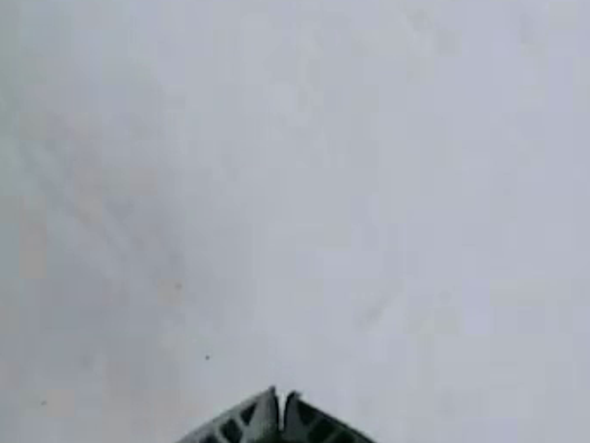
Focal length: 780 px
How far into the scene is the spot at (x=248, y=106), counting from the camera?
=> roughly 21 cm
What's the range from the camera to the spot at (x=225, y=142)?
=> roughly 20 cm
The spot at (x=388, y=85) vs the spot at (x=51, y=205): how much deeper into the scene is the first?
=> roughly 4 cm
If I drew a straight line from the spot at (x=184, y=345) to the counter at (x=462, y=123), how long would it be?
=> roughly 10 cm
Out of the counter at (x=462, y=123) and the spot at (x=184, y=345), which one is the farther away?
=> the counter at (x=462, y=123)
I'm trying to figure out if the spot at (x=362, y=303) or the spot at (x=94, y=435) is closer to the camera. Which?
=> the spot at (x=94, y=435)
